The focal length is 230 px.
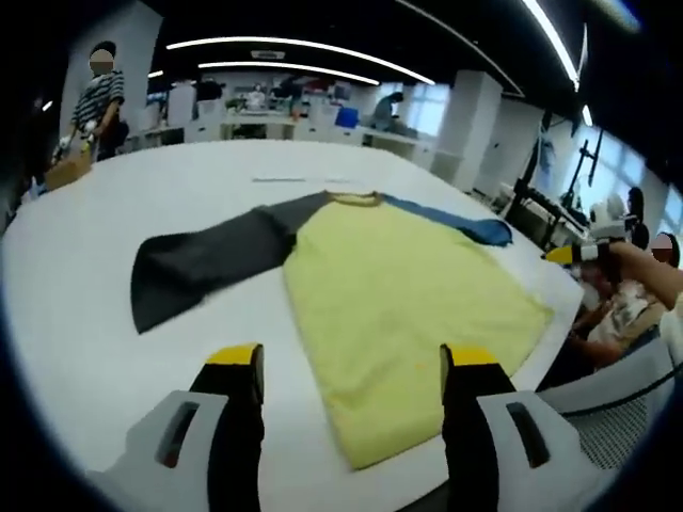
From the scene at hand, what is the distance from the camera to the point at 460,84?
10.061 ft

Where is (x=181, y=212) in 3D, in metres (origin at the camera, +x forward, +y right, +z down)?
(0.309, -0.294, -0.067)

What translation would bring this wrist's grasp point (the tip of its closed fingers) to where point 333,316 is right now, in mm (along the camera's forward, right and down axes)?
(85, -14, 11)

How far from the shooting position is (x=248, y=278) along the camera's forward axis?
22.7 cm

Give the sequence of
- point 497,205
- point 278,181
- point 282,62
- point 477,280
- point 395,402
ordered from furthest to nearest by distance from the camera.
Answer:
point 282,62, point 497,205, point 278,181, point 477,280, point 395,402

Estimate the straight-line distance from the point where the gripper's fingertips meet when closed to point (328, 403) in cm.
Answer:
6.4

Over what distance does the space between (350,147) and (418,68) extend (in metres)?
4.673

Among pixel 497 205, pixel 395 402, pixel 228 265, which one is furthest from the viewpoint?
pixel 497 205

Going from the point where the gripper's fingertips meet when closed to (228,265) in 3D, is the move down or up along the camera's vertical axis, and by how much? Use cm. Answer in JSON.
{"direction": "up", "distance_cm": 3.5}

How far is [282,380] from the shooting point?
14.6 centimetres

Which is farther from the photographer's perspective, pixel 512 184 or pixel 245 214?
pixel 512 184

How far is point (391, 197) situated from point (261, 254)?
0.346 meters

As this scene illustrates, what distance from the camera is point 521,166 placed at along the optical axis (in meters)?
3.097

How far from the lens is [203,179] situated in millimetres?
445

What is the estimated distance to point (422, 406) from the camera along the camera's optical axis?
0.470 feet

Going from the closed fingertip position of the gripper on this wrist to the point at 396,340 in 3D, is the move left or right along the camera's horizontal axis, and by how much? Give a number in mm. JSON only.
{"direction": "right", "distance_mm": 45}

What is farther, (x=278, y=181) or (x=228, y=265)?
(x=278, y=181)

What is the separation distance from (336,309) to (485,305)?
19.9cm

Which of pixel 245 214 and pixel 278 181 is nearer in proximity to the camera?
pixel 245 214

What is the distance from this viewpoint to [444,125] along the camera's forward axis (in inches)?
146.32

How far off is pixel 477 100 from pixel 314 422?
14.835 feet

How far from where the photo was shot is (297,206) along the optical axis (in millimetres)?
392

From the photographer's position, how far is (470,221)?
508 millimetres

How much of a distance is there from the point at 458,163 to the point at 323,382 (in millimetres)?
4243

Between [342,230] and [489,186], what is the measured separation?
468.5cm

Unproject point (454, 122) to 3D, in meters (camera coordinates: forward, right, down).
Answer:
(3.467, 1.963, -2.459)

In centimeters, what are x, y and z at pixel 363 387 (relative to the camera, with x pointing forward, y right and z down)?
(15.3, 1.0, 10.6)
